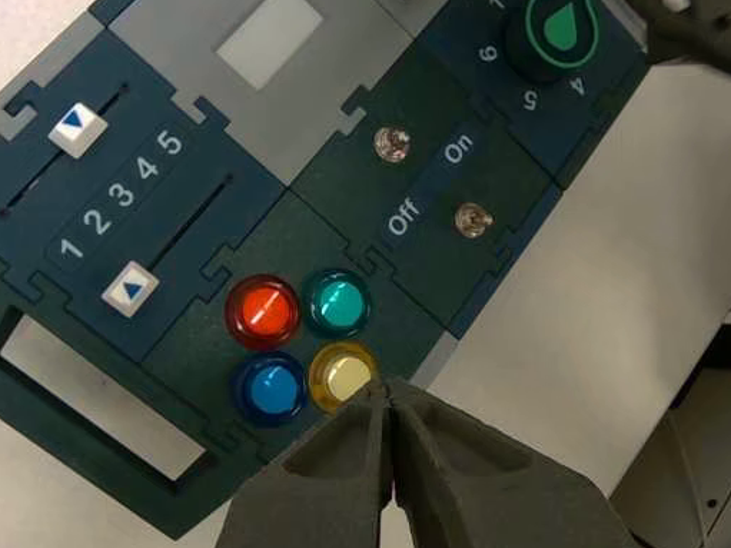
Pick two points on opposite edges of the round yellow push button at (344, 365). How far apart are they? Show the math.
True size ≈ 3.2 cm
Edge pixels: (311, 395), (364, 348)
Size in the image = sqrt((364 - 311)^2 + (395 - 348)^2) = 71 px
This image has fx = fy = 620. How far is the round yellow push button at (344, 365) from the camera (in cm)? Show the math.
Depth = focal length * true size / size in the image = 620 * 3.2 / 71 = 27.9 cm
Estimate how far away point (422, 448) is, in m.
0.104
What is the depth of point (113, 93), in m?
0.256
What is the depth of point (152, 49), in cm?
26.2
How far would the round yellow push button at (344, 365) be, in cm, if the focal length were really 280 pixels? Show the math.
Depth = focal length * true size / size in the image = 280 * 3.2 / 71 = 12.6 cm
